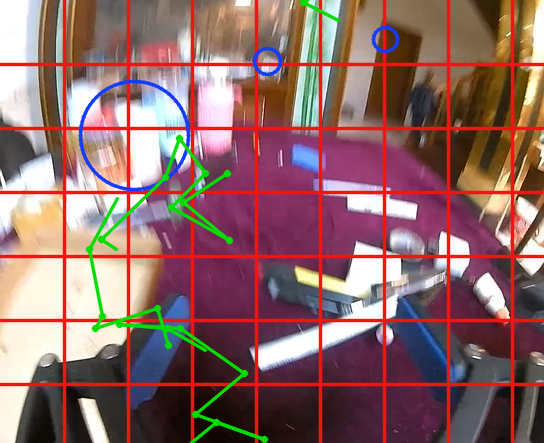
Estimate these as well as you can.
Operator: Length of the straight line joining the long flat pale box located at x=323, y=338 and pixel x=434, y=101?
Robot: ~333.3 cm
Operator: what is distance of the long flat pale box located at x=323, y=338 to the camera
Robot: Approximately 20.9 cm.
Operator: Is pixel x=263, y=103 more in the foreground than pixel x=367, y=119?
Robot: Yes.
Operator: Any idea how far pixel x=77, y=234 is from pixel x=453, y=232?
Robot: That's roughly 57.0 cm.
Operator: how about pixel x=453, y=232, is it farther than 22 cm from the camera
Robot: Yes.
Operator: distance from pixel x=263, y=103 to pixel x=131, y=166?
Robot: Around 94.7 cm, point to point.
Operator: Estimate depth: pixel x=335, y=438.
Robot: Somewhere near 14.2 cm.
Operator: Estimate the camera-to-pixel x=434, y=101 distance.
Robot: 245.7 cm.
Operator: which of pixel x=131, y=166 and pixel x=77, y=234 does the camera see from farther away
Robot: The more distant is pixel x=131, y=166.
